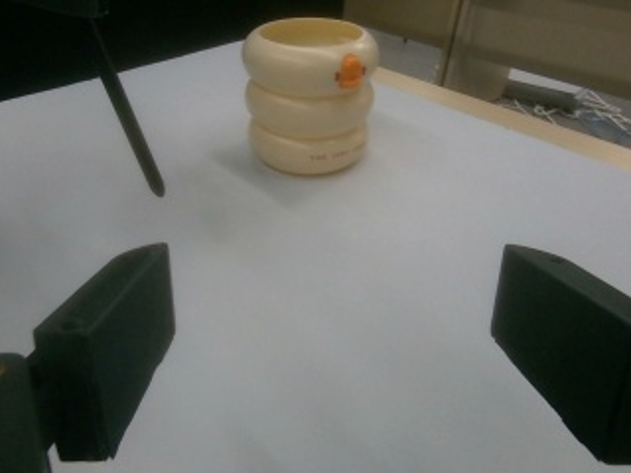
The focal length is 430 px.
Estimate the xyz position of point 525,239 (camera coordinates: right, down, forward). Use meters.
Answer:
(0.143, 0.002, 0.300)

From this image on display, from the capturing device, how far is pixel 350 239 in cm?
29.1

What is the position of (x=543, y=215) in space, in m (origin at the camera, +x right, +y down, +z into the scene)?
(0.166, -0.015, 0.321)

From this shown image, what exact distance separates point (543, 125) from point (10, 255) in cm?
52.6

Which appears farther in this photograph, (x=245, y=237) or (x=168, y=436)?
(x=245, y=237)

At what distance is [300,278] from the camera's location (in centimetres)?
26.2

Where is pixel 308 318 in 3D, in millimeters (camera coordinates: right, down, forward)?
(-4, 46, 239)

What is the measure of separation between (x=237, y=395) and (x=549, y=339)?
0.15m

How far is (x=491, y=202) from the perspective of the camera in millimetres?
332

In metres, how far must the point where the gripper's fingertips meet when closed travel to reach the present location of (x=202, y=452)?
0.12

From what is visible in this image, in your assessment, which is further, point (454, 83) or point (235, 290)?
point (454, 83)

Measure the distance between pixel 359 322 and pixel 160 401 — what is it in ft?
0.36

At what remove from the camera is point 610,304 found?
74 mm

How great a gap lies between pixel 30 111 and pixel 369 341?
418 millimetres

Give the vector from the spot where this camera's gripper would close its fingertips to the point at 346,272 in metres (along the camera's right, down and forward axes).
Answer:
(0.016, 0.016, 0.155)

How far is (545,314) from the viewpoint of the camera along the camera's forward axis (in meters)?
0.09

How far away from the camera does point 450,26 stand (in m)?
1.54

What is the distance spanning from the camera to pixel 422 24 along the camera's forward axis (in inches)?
62.91

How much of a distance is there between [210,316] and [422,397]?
0.389 feet

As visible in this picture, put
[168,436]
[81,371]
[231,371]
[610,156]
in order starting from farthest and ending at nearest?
1. [610,156]
2. [231,371]
3. [168,436]
4. [81,371]

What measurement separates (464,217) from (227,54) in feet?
1.35

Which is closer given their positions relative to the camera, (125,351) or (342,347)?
(125,351)

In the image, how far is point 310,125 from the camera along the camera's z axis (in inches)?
12.35

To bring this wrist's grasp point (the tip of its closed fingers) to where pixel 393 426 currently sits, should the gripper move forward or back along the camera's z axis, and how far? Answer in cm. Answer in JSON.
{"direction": "forward", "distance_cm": 8.2}

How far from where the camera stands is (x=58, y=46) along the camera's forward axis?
556 mm

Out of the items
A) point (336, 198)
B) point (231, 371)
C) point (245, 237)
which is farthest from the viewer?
point (336, 198)

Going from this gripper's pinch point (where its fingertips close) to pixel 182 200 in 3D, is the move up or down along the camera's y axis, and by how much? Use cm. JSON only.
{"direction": "up", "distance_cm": 3.4}
